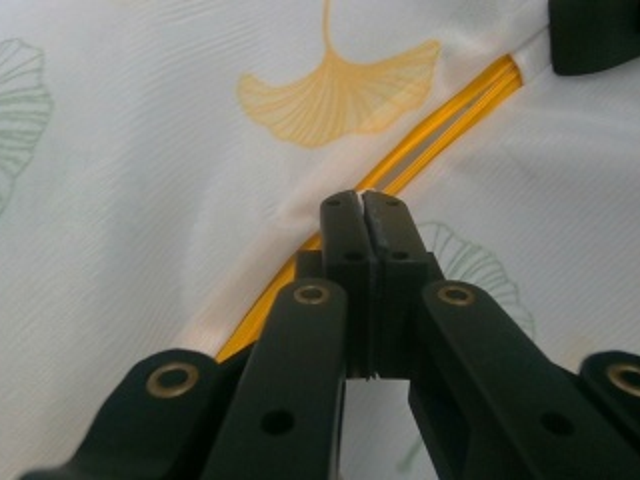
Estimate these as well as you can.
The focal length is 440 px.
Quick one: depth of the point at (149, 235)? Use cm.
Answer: Depth: 10.8cm.
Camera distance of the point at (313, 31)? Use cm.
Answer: Close to 15.1cm.
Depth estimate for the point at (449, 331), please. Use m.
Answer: Maybe 0.064m.
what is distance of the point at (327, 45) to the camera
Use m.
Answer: About 0.150m from the camera.
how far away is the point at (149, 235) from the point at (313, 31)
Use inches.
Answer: Roughly 3.7in in a straight line.
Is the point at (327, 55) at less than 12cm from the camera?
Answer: No.
